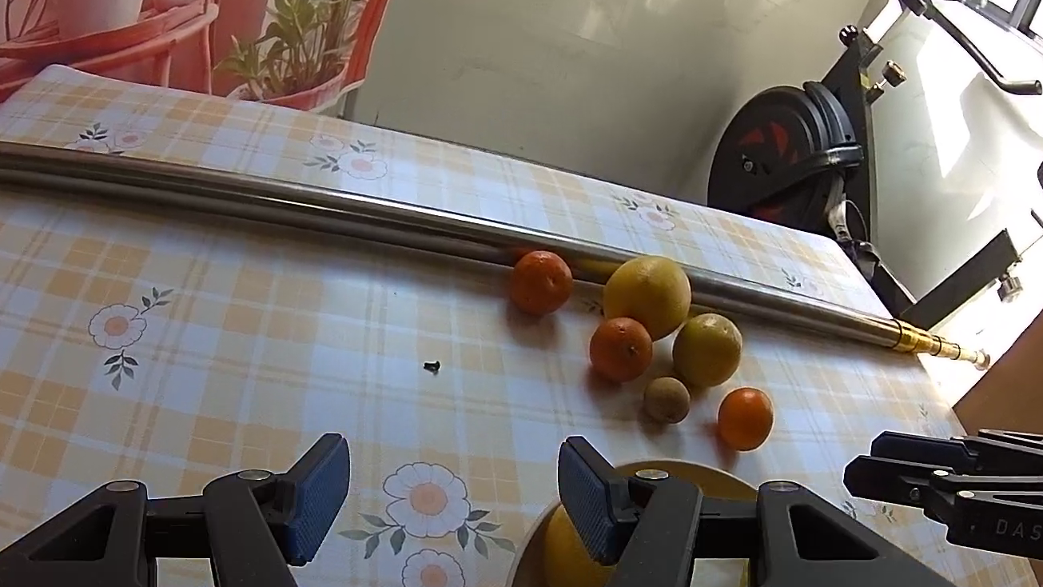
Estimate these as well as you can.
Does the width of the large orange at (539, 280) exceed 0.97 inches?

Yes.

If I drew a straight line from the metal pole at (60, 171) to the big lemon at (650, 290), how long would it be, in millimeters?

379 millimeters.

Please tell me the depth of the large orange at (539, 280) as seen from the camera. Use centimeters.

35.5 centimeters.

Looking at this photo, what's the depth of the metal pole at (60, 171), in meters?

0.316 meters.

